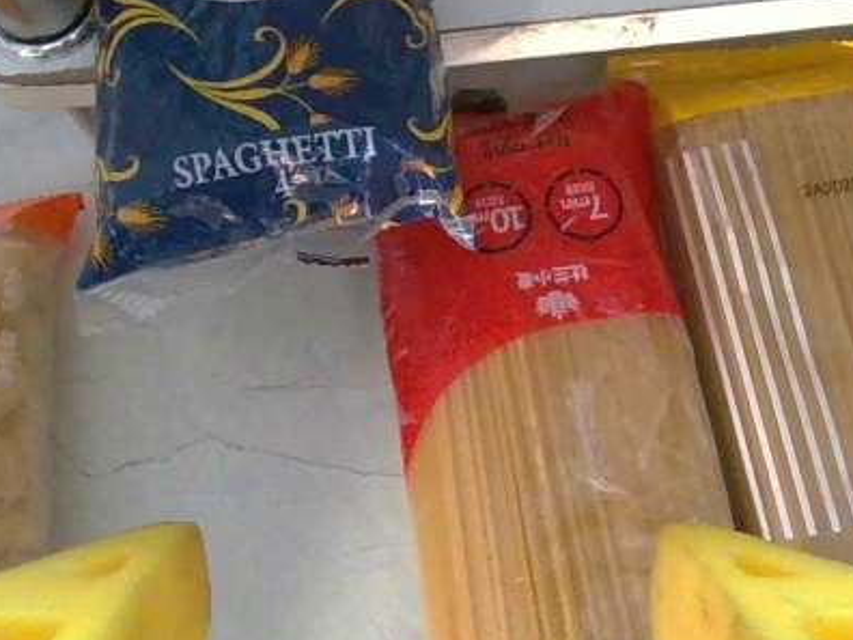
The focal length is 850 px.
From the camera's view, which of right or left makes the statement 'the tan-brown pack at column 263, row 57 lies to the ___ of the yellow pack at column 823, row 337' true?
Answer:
left
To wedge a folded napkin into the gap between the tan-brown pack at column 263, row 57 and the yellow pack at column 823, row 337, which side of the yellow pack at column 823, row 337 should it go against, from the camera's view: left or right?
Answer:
left
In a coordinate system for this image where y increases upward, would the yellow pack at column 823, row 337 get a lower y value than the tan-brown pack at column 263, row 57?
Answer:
yes
